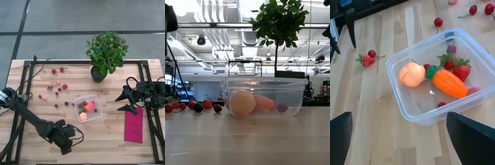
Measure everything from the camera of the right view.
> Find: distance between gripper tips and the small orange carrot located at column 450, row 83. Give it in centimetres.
Roughly 21.7 centimetres.
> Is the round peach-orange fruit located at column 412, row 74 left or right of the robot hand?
Going by the photo, right.
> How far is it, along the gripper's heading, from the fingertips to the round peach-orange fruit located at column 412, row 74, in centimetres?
23.1 centimetres forward.
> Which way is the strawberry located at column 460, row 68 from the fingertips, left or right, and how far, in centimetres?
Estimate: 12.8 centimetres to the right.
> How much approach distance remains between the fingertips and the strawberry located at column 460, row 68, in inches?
8.5 inches.
